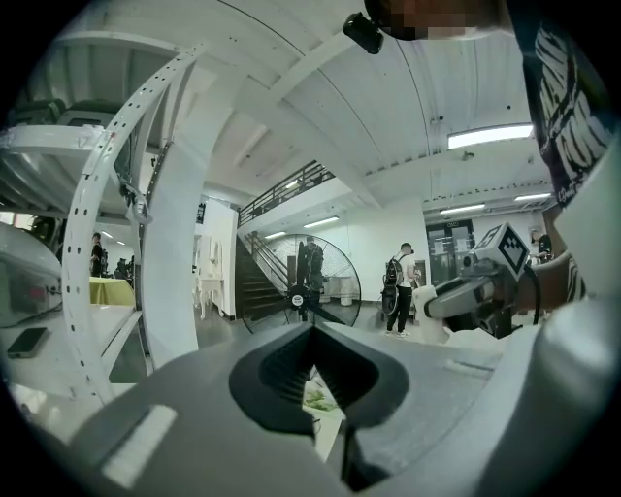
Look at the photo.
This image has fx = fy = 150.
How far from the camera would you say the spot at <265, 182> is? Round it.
601 cm
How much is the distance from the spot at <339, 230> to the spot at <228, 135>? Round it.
501 cm
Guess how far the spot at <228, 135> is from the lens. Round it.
389 cm
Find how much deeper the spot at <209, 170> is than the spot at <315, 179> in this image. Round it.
109 cm
